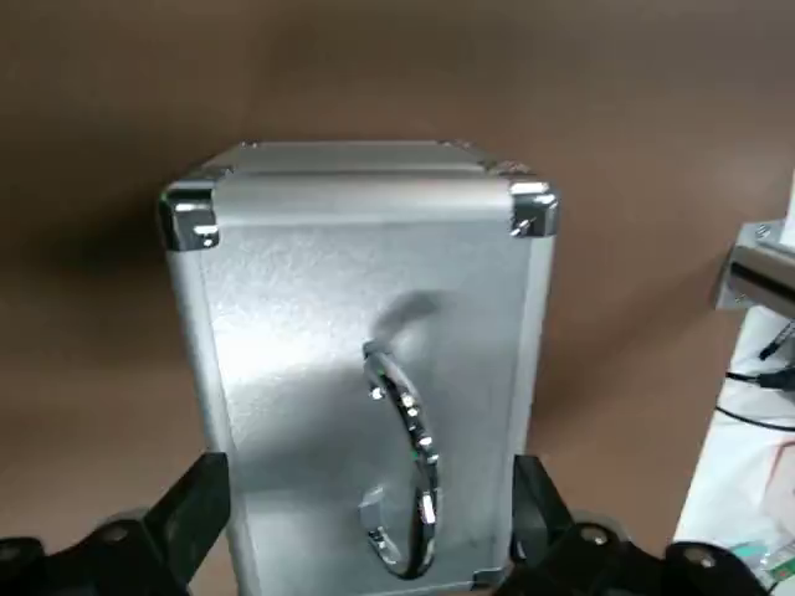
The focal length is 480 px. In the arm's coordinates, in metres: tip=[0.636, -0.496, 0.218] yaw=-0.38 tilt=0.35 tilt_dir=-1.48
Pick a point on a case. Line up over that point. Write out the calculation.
Case: at (324, 373)
Spot straight below the gripper: (359, 364)
Offset right in the picture: about -0.015 m
Offset up in the picture: about -0.003 m
Picture right, in the arm's axes = (cos(yaw), sin(yaw)) = (cos(-0.38), sin(-0.38)) = (0.929, -0.371)
Picture up, in the arm's axes = (-sin(yaw), cos(yaw)) = (0.371, 0.929)
Move = offset right * picture right + offset up * picture up = -0.015 * (0.929, -0.371) + (-0.003) * (0.371, 0.929) = (-0.015, 0.003) m
Target = tip + move = (0.636, -0.496) + (-0.015, 0.003) = (0.621, -0.493) m
Distance to move = sqrt((-0.015)^2 + 0.003^2) = 0.015 m
Lined up already (within 0.02 m)? 0.015 < 0.02, so yes
